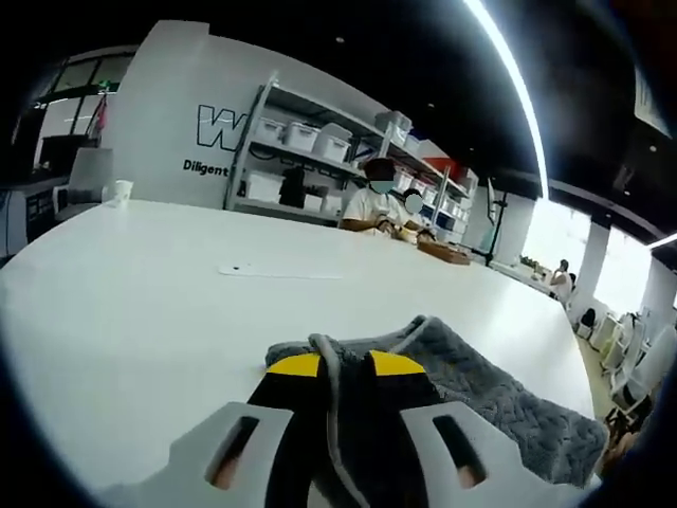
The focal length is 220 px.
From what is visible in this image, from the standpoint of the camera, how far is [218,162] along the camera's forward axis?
2.02 metres

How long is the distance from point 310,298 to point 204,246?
24.8 cm

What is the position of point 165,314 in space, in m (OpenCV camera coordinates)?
(-0.184, 0.062, 0.172)

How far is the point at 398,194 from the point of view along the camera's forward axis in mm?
2941

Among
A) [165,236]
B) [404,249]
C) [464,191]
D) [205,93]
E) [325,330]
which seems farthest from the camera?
[464,191]

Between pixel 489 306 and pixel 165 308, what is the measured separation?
2.336ft

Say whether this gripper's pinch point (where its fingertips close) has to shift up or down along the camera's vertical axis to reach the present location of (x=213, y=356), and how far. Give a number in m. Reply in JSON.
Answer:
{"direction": "down", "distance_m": 0.037}

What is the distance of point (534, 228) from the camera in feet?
12.02

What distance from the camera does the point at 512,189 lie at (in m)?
4.03

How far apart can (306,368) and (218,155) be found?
2589 millimetres

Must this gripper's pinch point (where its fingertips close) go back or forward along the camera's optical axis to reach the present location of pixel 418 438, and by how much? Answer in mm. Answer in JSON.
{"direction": "back", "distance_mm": 79}

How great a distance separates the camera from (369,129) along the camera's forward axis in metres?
2.27

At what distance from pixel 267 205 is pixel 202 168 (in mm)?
947

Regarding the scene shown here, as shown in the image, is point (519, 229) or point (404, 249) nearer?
point (404, 249)

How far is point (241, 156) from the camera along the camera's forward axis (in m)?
1.67

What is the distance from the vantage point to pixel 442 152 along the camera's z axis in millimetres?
3942

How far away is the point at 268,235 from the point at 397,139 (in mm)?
2577

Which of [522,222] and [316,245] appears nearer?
[316,245]

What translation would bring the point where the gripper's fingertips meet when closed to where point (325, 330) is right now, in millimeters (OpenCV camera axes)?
(-18, 39, 129)

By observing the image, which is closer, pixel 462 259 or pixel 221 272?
pixel 221 272

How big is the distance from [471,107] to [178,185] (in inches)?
149.59

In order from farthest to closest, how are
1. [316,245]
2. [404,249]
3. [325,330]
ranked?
[404,249] → [316,245] → [325,330]

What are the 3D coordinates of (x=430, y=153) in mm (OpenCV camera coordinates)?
(1664, -1929, 3750)

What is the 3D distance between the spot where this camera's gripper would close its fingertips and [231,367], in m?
0.10

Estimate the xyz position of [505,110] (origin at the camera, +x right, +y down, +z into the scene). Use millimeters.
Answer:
(2172, -1932, 1922)

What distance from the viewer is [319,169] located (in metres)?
2.71

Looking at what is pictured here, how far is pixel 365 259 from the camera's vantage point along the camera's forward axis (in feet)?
2.13
